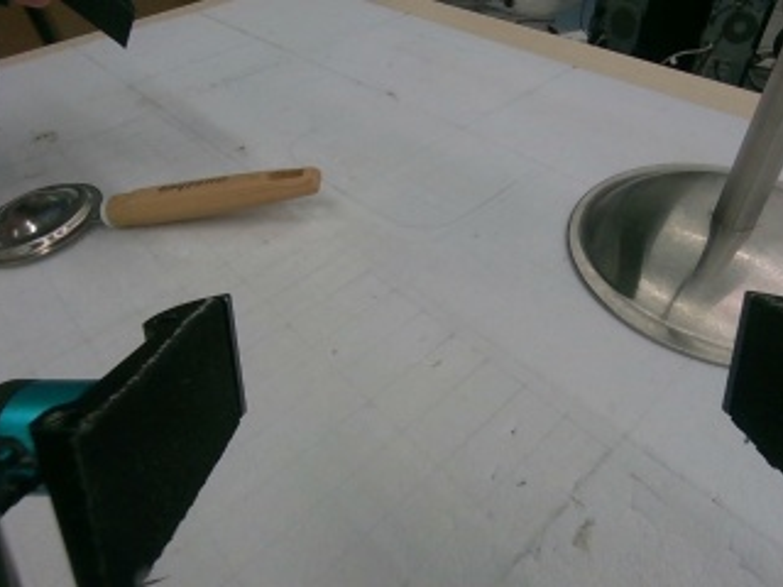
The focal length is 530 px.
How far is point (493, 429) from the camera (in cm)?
19.9
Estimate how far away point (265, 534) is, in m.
0.176
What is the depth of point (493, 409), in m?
0.205
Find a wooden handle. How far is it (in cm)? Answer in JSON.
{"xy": [211, 196], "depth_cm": 28.5}
